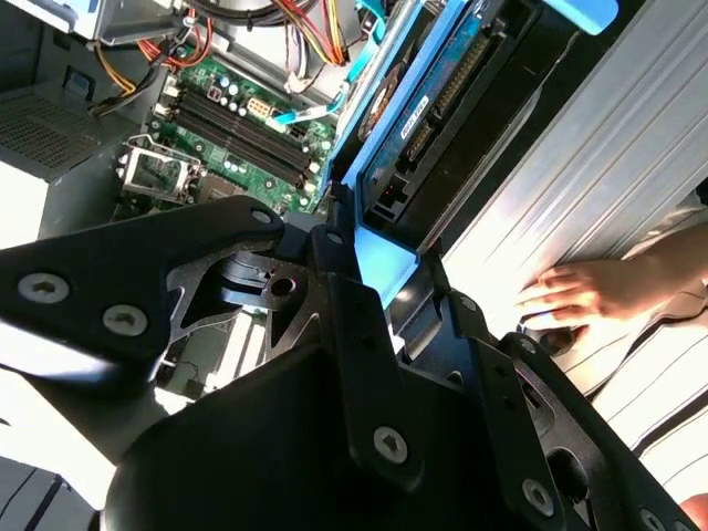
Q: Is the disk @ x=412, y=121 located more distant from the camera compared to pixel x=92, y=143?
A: Nope.
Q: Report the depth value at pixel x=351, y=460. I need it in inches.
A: It's 2.4 inches away.
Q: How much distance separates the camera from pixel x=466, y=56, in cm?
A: Roughly 12.5 centimeters.
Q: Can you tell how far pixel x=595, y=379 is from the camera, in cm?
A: Roughly 63.4 centimeters.
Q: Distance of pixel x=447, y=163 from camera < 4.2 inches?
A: Nope.
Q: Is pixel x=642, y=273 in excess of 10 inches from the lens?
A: Yep.
